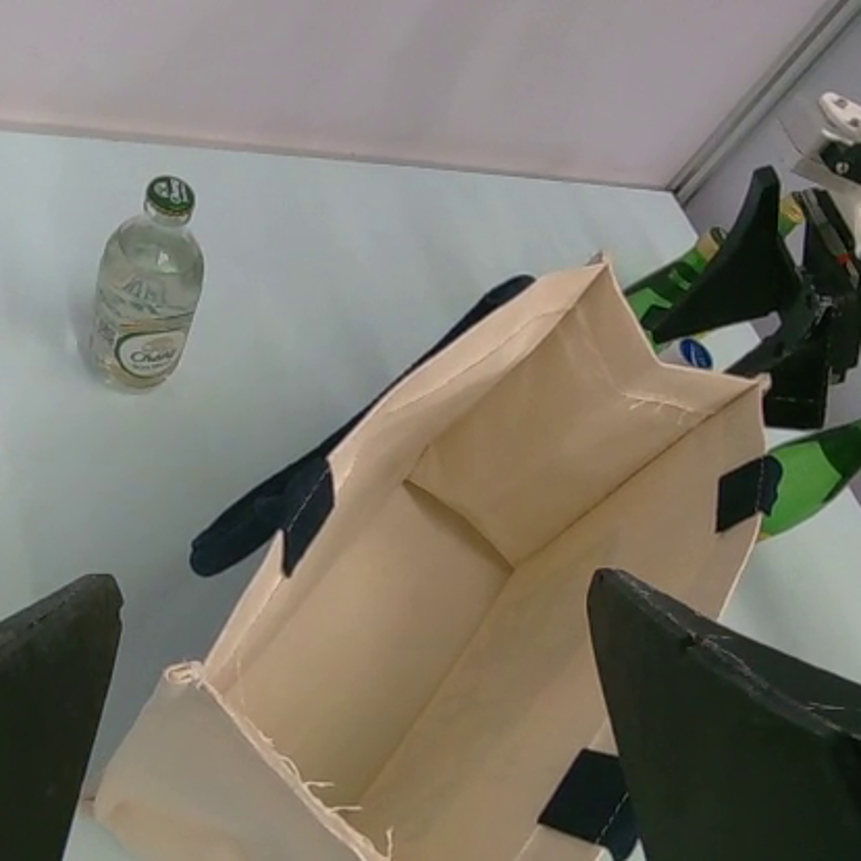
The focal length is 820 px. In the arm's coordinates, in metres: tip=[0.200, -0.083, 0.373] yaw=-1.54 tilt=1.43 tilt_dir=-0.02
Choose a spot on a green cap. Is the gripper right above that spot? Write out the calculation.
Green cap: at (171, 196)
Spot straight below the gripper: (126, 838)
Offset right in the picture ≈ -0.039 m, after correcting for the viewing angle (in raw pixels, the point is right of the landing spot)
Offset up in the picture ≈ 0.317 m
Picture right, in the arm's axes = (cos(yaw), sin(yaw)) = (cos(-1.54), sin(-1.54)) = (0.031, -1.000)
Picture up, in the arm's axes = (-sin(yaw), cos(yaw)) = (1.000, 0.031)
Move = offset right · picture right + offset up · picture up = -0.039 · (0.031, -1.000) + 0.317 · (1.000, 0.031) = (0.316, 0.049) m
Goal = tip + move = (0.200, -0.083) + (0.316, 0.049) = (0.516, -0.034) m
Length of the move = √(0.316² + 0.049²) = 0.320 m
Lined up (within 0.02 m)? 0.320 ≥ 0.02, so no
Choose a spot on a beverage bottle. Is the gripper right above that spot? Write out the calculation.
Beverage bottle: at (152, 265)
Spot straight below the gripper: (126, 838)
Offset right in the picture ≈ -0.042 m, after correcting for the viewing angle (in raw pixels, the point is right of the landing spot)
Offset up in the picture ≈ 0.304 m
Picture right, in the arm's axes = (cos(yaw), sin(yaw)) = (cos(-1.54), sin(-1.54)) = (0.031, -1.000)
Picture up, in the arm's axes = (-sin(yaw), cos(yaw)) = (1.000, 0.031)
Move = offset right · picture right + offset up · picture up = -0.042 · (0.031, -1.000) + 0.304 · (1.000, 0.031) = (0.303, 0.051) m
Goal = tip + move = (0.200, -0.083) + (0.303, 0.051) = (0.503, -0.032) m
Length of the move = √(0.303² + 0.051²) = 0.307 m
Lined up (within 0.02 m)? 0.307 ≥ 0.02, so no
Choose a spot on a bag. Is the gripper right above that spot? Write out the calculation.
Bag: at (379, 785)
Spot straight below the gripper: (126, 838)
Offset right in the picture ≈ 0.150 m
Offset up in the picture ≈ 0.039 m
Picture right, in the arm's axes = (cos(yaw), sin(yaw)) = (cos(-1.54), sin(-1.54)) = (0.031, -1.000)
Picture up, in the arm's axes = (-sin(yaw), cos(yaw)) = (1.000, 0.031)
Move = offset right · picture right + offset up · picture up = 0.150 · (0.031, -1.000) + 0.039 · (1.000, 0.031) = (0.044, -0.149) m
Goal = tip + move = (0.200, -0.083) + (0.044, -0.149) = (0.244, -0.232) m
Length of the move = √(0.044² + (-0.149)²) = 0.155 m
Lined up (within 0.02 m)? 0.155 ≥ 0.02, so no
